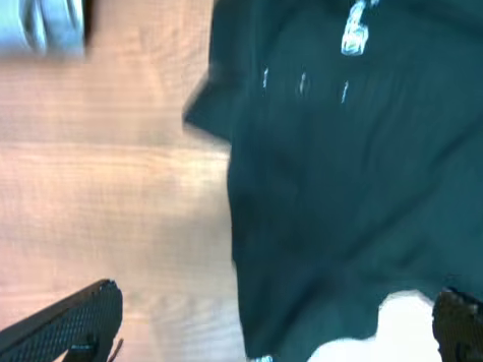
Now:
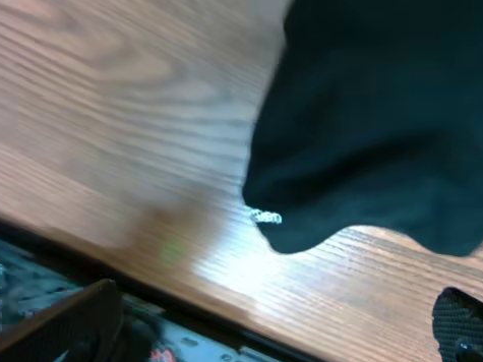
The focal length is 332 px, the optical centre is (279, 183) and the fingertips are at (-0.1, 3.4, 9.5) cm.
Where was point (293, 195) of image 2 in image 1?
[273, 341]
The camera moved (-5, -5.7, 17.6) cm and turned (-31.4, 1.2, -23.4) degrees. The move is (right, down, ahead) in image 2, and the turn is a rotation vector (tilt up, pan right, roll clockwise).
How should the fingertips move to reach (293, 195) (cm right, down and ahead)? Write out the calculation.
Same point in image 1: (273, 341)
Lens distortion: small
With the camera's turn undone = (273, 341) rotated by (31.4, -1.2, 23.4) degrees = (245, 138)
Disparity in y = 138 - 195 = -57 px
Pixels from centre = 138 - 183 = -45 px
Depth = (focal length · move down - pixels from centre · move ahead) / disparity = (332 · (-5.7) - (-45) · 17.6) / (-57) = (-1892.4 - (-792)) / (-57) = -1100.4 / (-57) = 19.3 cm
Right of the camera = (x - centre x) · depth / focal length = (293 - 279) · 19.3 / 332 = 0.8 cm
Down from the camera = (y - centre y) · depth / focal length = (195 - 183) · 19.3 / 332 = 0.7 cm
From the fingertips = (right, down, depth) - fingertips = (0.8, 0.7, 19.3) - (-0.1, 3.4, 9.5) = (0.9, -2.7, 9.8) cm
Is that point where the fingertips would close? no
